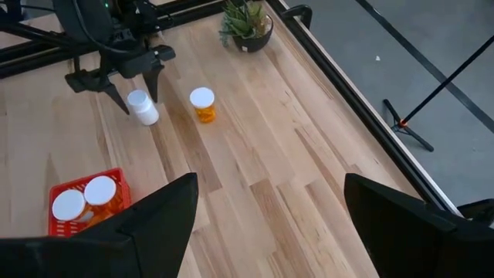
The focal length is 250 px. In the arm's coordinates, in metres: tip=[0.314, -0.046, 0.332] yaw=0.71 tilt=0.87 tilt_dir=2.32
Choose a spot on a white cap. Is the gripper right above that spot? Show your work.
White cap: at (100, 190)
Spot straight below the gripper: (266, 252)
Offset right in the image ≈ -0.233 m
Offset up in the image ≈ 0.070 m
Image right, in the arm's axes = (cos(yaw), sin(yaw)) = (cos(0.71), sin(0.71)) = (0.758, 0.652)
Image up, in the arm's axes = (-sin(yaw), cos(yaw)) = (-0.652, 0.758)
Move = offset right * image right + offset up * image up = -0.233 * (0.758, 0.652) + 0.070 * (-0.652, 0.758) = (-0.222, -0.099) m
Target = tip + move = (0.314, -0.046) + (-0.222, -0.099) = (0.092, -0.145) m
Distance to move = sqrt((-0.222)^2 + (-0.099)^2) = 0.243 m
Lined up (within 0.02 m)? 0.243 >= 0.02, so no
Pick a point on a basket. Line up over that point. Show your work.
Basket: at (64, 228)
Spot straight below the gripper: (266, 252)
Offset right in the image ≈ -0.310 m
Offset up in the image ≈ 0.026 m
Image right, in the arm's axes = (cos(yaw), sin(yaw)) = (cos(0.71), sin(0.71)) = (0.758, 0.652)
Image up, in the arm's axes = (-sin(yaw), cos(yaw)) = (-0.652, 0.758)
Move = offset right * image right + offset up * image up = -0.310 * (0.758, 0.652) + 0.026 * (-0.652, 0.758) = (-0.252, -0.182) m
Target = tip + move = (0.314, -0.046) + (-0.252, -0.182) = (0.062, -0.228) m
Distance to move = sqrt((-0.252)^2 + (-0.182)^2) = 0.311 m
Lined up before moving (within 0.02 m)? 0.311 >= 0.02, so no
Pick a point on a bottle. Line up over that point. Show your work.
Bottle: at (140, 100)
Spot straight below the gripper: (266, 252)
Offset right in the image ≈ -0.227 m
Offset up in the image ≈ 0.248 m
Image right, in the arm's axes = (cos(yaw), sin(yaw)) = (cos(0.71), sin(0.71)) = (0.758, 0.652)
Image up, in the arm's axes = (-sin(yaw), cos(yaw)) = (-0.652, 0.758)
Move = offset right * image right + offset up * image up = -0.227 * (0.758, 0.652) + 0.248 * (-0.652, 0.758) = (-0.334, 0.040) m
Target = tip + move = (0.314, -0.046) + (-0.334, 0.040) = (-0.020, -0.006) m
Distance to move = sqrt((-0.334)^2 + 0.040^2) = 0.336 m
Lined up before moving (within 0.02 m)? 0.336 >= 0.02, so no
